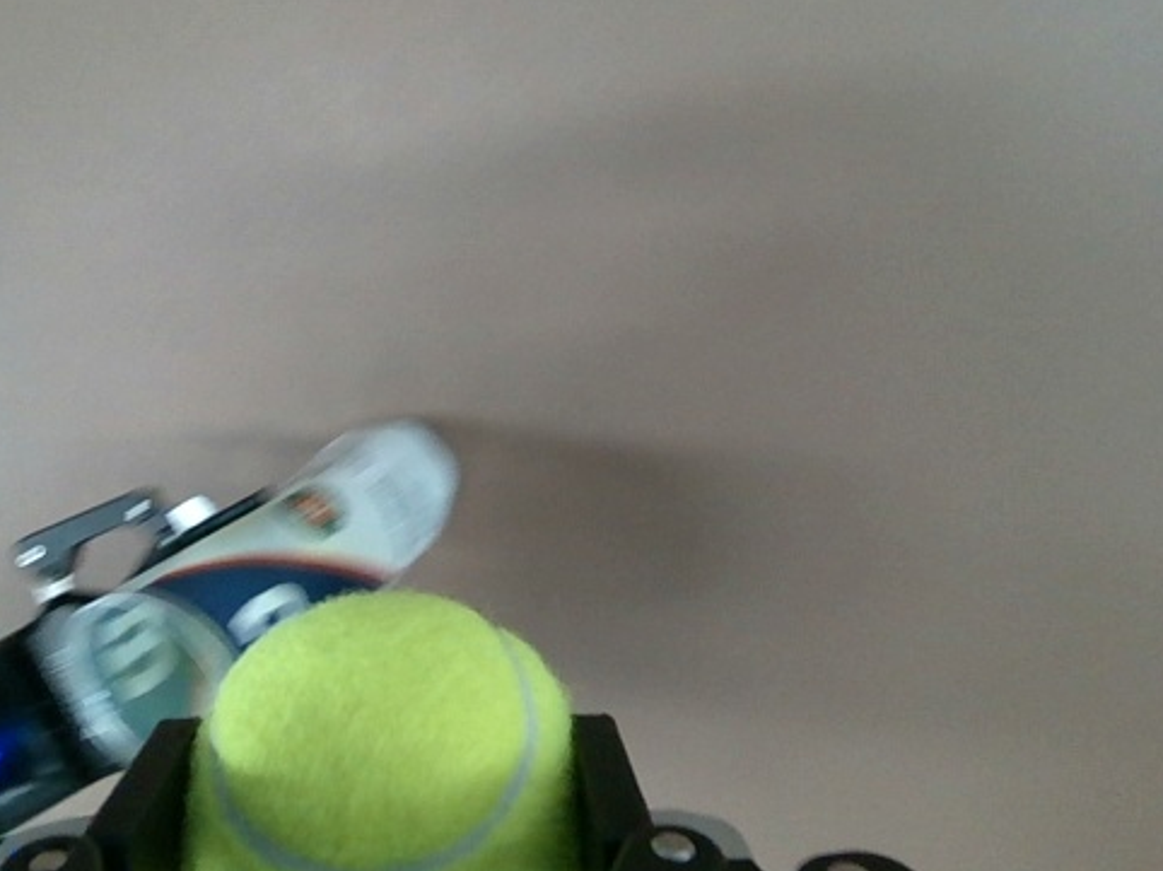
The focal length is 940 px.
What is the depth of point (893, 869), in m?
0.10
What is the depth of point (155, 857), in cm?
12.7
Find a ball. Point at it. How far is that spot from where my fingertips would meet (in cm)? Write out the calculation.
Where the fingertips would meet: at (386, 754), depth ≈ 16.4 cm
Ball: at (380, 831), depth ≈ 11.9 cm
Forward = object depth − fingertip depth = 11.9 − 16.4 = -4.5 cm
Right of the fingertips ≈ 0.2 cm
Down from the fingertips ≈ -0.6 cm
Distance = √(forward² + right² + down²) = √((-4.5)² + 0.2² + (-0.6)²) = 4.5 cm
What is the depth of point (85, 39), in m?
0.52
